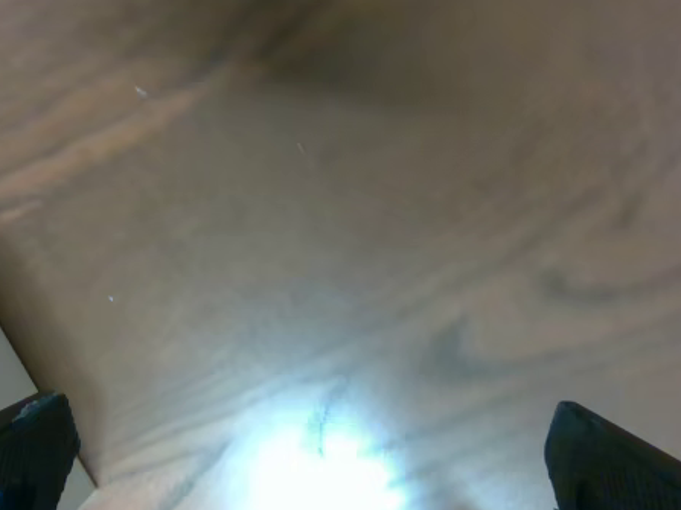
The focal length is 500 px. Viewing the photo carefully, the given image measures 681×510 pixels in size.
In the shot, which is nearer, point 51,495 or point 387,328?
point 51,495

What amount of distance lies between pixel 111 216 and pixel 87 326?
6.8cm

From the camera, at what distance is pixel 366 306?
0.956 ft

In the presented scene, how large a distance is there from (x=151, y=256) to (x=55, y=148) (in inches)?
3.40

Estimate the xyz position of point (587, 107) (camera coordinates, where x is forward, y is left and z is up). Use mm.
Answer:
(289, -139, 83)

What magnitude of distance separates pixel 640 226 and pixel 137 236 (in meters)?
0.291

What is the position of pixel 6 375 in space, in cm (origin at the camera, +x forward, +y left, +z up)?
(26.9, 19.2, -7.0)

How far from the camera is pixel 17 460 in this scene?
0.253ft

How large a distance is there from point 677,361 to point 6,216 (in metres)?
0.404

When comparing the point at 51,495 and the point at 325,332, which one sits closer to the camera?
the point at 51,495

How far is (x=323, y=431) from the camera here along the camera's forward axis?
0.966 ft

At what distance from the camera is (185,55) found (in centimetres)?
28.1

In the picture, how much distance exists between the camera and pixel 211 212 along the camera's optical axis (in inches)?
11.25

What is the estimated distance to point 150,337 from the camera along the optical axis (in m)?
0.288

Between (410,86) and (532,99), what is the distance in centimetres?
6.9

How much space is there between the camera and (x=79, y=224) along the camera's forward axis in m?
0.284

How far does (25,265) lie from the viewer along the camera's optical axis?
0.284 meters

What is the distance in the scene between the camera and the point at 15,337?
0.938 feet

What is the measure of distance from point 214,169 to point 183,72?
0.194 feet

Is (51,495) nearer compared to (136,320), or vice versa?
(51,495)

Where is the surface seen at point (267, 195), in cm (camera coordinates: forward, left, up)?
(28.6, 4.3, 3.4)
